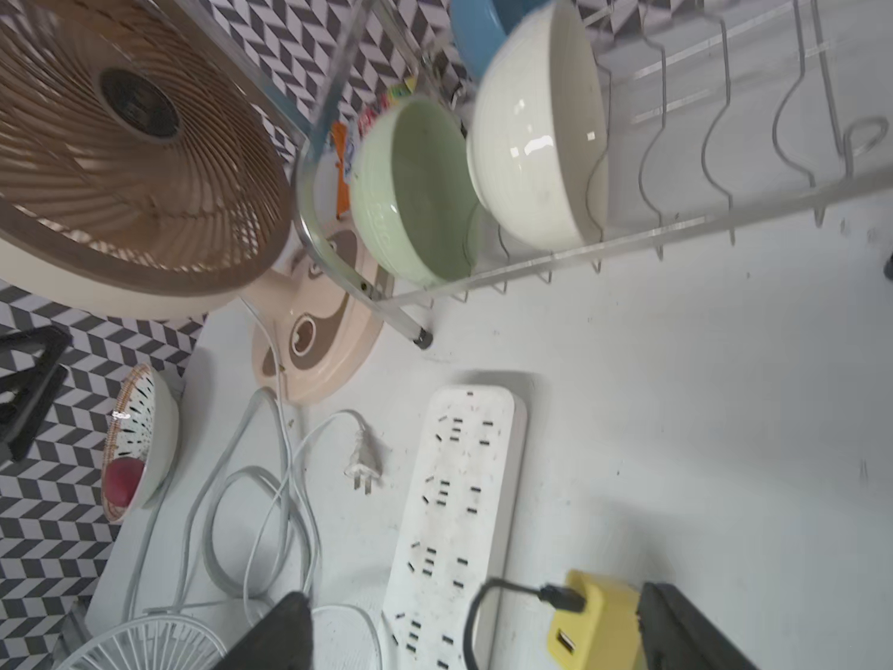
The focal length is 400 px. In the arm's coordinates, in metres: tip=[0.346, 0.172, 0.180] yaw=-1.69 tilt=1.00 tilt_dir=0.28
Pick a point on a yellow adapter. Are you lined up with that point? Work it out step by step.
Yellow adapter: pixel (598, 626)
Going straight down, the gripper lands at: (576, 581)
Offset right in the picture ≈ 0.008 m
Offset up in the picture ≈ -0.016 m
Picture right, in the arm's axes = (cos(yaw), sin(yaw)) = (cos(-1.69), sin(-1.69)) = (-0.119, -0.993)
Picture up, in the arm's axes = (-sin(yaw), cos(yaw)) = (0.993, -0.119)
Move = offset right × picture right + offset up × picture up = 0.008 × (-0.119, -0.993) + (-0.016) × (0.993, -0.119) = (-0.017, -0.006) m
Target = tip + move = (0.346, 0.172) + (-0.017, -0.006) = (0.329, 0.166) m
Distance to move = √((-0.017)² + (-0.006)²) = 0.018 m
Lined up (within 0.02 m)? 0.018 < 0.02, so yes
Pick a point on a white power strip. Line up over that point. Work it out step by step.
White power strip: pixel (464, 497)
Going straight down, the gripper lands at: (576, 581)
Offset right in the picture ≈ -0.071 m
Offset up in the picture ≈ 0.043 m
Picture right, in the arm's axes = (cos(yaw), sin(yaw)) = (cos(-1.69), sin(-1.69)) = (-0.119, -0.993)
Picture up, in the arm's axes = (-sin(yaw), cos(yaw)) = (0.993, -0.119)
Move = offset right × picture right + offset up × picture up = -0.071 × (-0.119, -0.993) + 0.043 × (0.993, -0.119) = (0.051, 0.065) m
Target = tip + move = (0.346, 0.172) + (0.051, 0.065) = (0.397, 0.237) m
Distance to move = √(0.051² + 0.065²) = 0.083 m
Lined up before the move (within 0.02 m)? 0.083 ≥ 0.02, so no
